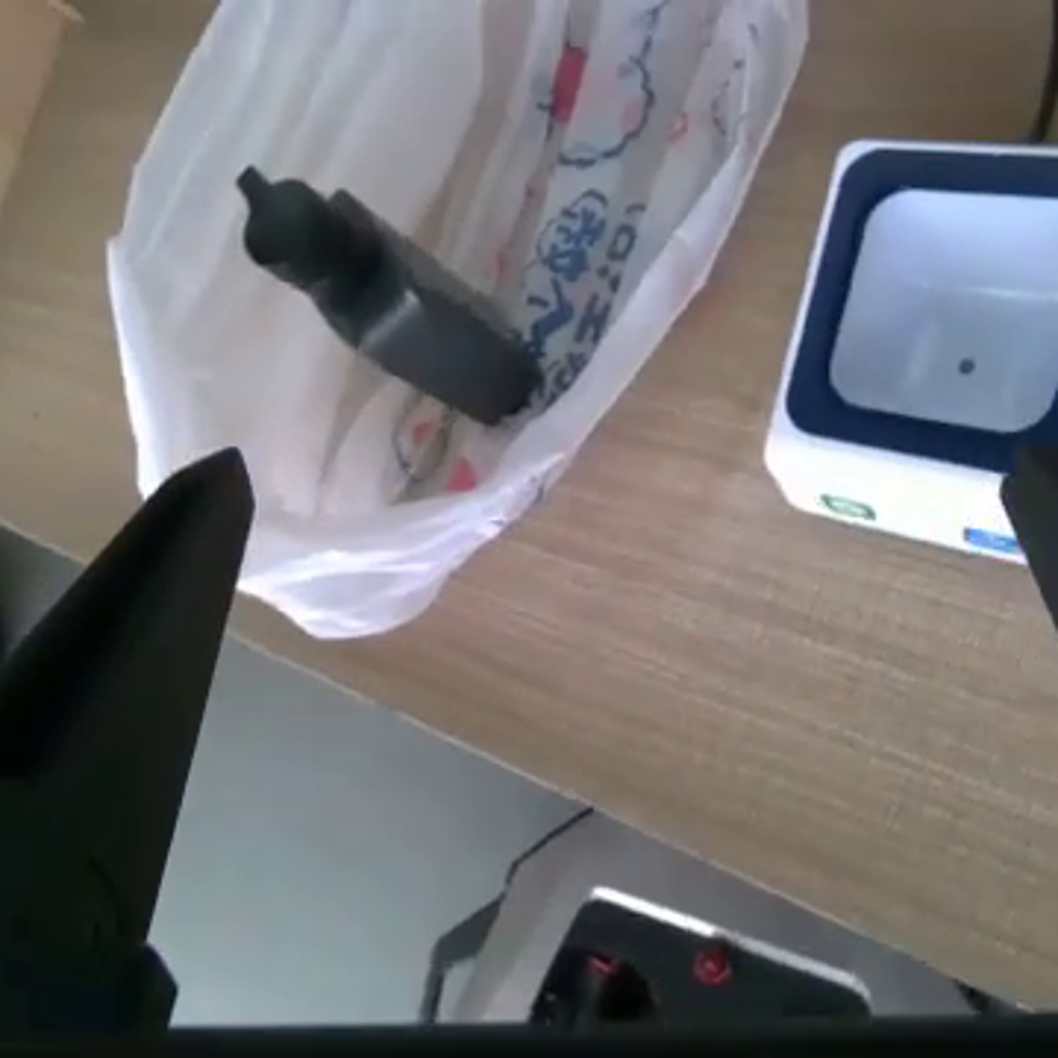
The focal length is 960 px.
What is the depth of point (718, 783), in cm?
34.1
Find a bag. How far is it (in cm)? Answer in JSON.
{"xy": [542, 130], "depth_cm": 43.2}
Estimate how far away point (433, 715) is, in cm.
40.3
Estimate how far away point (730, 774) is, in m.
0.34
